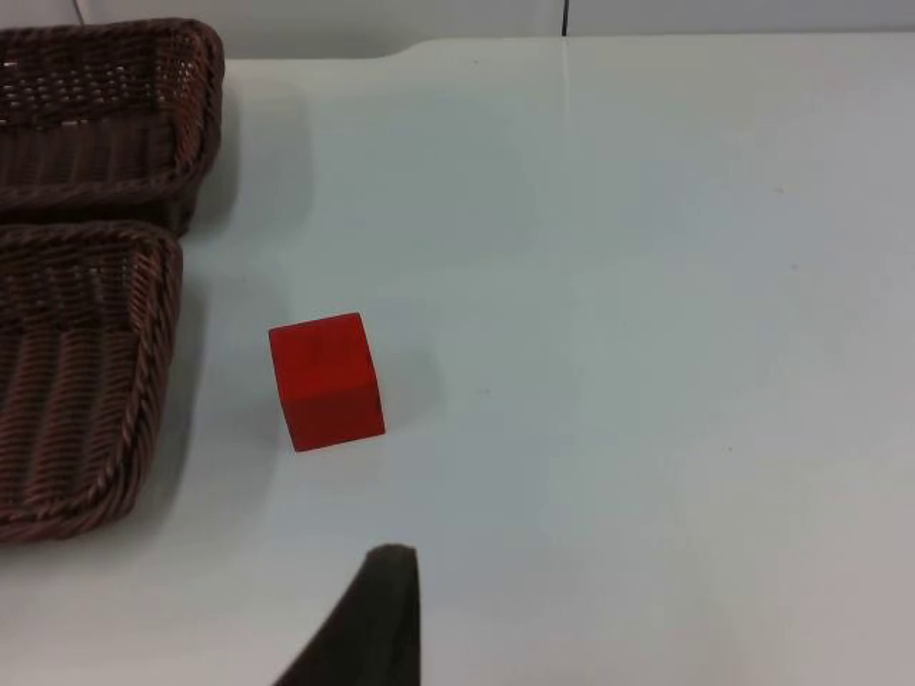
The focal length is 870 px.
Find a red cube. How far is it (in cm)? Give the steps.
Pixel: (322, 358)
Edges: (314, 321), (338, 442)
Size in the image = sqrt((338 - 314)^2 + (442 - 321)^2) = 123 px
Real size ≈ 6.5 cm
Depth = focal length * real size / size in the image = 870 * 6.5 / 123 = 46.0 cm
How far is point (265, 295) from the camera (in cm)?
53.9
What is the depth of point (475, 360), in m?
0.50
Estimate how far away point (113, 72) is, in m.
0.62
